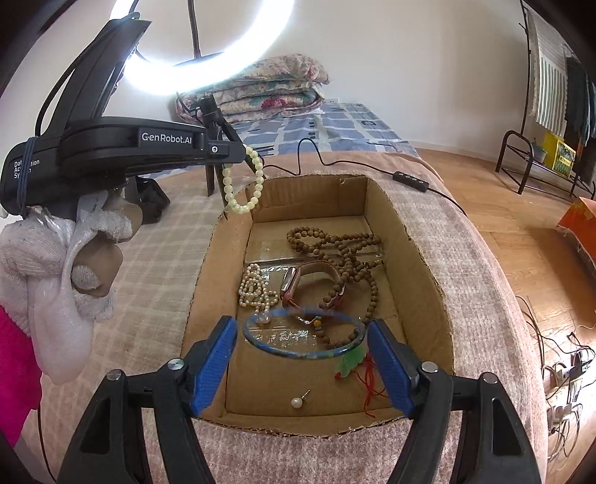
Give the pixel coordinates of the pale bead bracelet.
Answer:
(244, 182)

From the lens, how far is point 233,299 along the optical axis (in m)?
0.217

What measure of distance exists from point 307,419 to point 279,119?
1.065 metres

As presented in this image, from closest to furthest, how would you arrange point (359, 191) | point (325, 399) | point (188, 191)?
point (325, 399) < point (359, 191) < point (188, 191)

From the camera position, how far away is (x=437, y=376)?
2.39 inches

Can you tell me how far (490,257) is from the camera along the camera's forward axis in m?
0.244

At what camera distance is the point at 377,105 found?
4.044ft

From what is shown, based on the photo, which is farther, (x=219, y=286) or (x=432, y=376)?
(x=219, y=286)

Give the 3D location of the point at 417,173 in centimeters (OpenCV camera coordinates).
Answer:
(24.2, -17.6, 40.6)

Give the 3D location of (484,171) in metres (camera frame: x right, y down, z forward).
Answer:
(1.322, -0.627, 1.154)

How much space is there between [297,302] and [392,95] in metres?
1.610

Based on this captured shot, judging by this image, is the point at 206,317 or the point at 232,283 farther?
the point at 232,283

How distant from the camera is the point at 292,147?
584mm

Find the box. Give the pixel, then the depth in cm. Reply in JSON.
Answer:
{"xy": [421, 283], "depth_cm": 16.2}

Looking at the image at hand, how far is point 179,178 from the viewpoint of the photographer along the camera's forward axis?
494 mm

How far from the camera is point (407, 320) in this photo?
0.581 feet

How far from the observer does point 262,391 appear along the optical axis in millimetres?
160

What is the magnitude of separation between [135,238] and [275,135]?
1.928 ft

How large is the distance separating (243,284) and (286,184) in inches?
5.36
